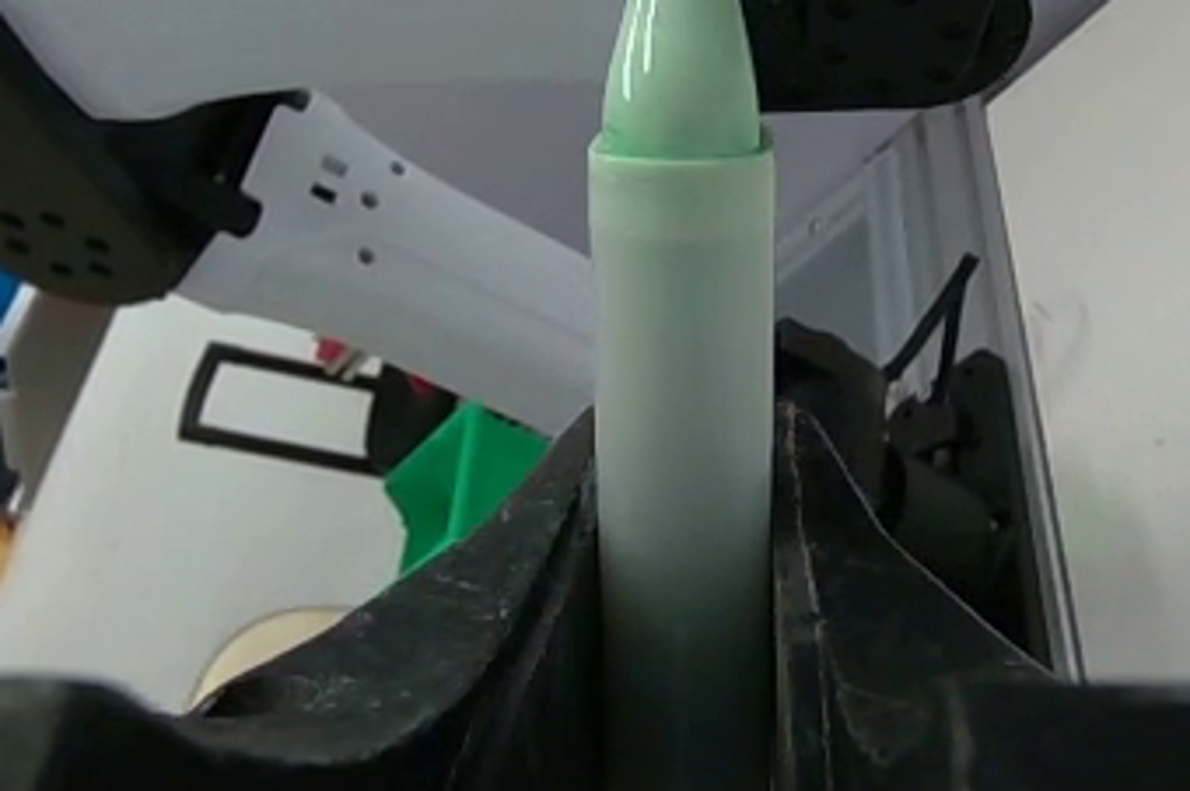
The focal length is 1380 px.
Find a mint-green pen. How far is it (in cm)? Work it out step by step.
Location: (677, 159)
Opposite edges: (596, 430), (771, 430)
Span in the image = 771 - 596 = 175 px
Real span: about 1.4 cm
Distance from the camera = focal length * real span / span in the image = 1380 * 1.4 / 175 = 11.0 cm
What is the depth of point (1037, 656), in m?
0.527
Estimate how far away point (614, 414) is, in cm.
10.7
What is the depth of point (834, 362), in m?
0.514
